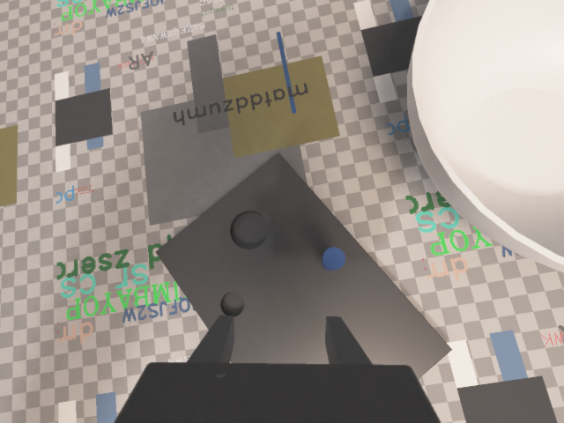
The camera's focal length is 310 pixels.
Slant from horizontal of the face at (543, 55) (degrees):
39
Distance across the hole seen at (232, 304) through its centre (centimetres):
1.6
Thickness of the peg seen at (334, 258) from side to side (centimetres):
1.1
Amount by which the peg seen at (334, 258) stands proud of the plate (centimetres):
5.4
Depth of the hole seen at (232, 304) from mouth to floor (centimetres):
0.7
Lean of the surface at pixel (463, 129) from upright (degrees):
75
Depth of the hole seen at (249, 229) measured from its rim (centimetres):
0.7
